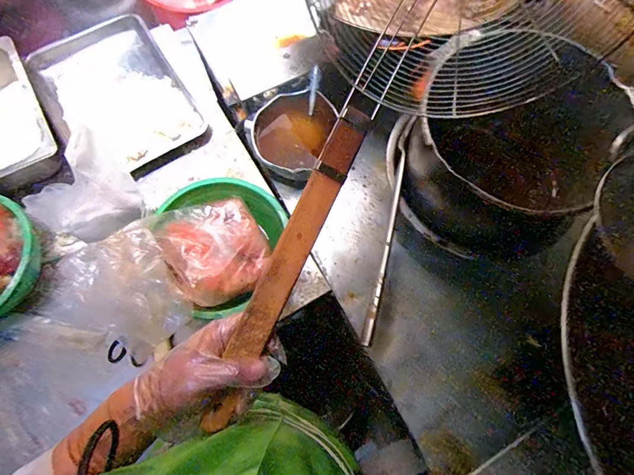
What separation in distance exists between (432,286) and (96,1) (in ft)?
5.900

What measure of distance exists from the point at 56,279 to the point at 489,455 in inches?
34.37

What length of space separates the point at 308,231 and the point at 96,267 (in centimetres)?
40.1

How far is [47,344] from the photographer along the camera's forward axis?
668 mm

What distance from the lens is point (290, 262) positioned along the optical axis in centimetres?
36.8

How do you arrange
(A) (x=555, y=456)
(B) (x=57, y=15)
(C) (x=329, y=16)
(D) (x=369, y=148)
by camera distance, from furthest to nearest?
1. (B) (x=57, y=15)
2. (D) (x=369, y=148)
3. (C) (x=329, y=16)
4. (A) (x=555, y=456)

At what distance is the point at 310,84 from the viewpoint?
0.770m

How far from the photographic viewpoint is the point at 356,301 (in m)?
0.708

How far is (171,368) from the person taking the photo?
34.5 cm

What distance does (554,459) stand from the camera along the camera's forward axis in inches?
20.39

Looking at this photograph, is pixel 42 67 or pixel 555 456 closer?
pixel 555 456

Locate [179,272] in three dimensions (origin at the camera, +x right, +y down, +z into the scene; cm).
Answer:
(-22.7, 5.8, 59.0)

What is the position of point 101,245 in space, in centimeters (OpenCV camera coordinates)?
(-35.6, 1.3, 58.9)

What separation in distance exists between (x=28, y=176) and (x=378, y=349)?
2.612 ft

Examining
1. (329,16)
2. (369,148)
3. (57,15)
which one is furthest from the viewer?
(57,15)

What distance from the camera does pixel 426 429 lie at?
641 millimetres

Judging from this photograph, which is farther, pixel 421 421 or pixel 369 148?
pixel 369 148

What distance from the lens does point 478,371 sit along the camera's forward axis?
631mm

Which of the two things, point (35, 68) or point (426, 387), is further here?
point (35, 68)

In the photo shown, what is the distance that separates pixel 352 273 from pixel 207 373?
1.405 feet

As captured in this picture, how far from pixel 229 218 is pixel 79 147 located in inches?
10.09

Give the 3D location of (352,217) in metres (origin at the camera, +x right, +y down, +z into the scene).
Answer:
(0.074, -0.042, 0.751)

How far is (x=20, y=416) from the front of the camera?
666 mm
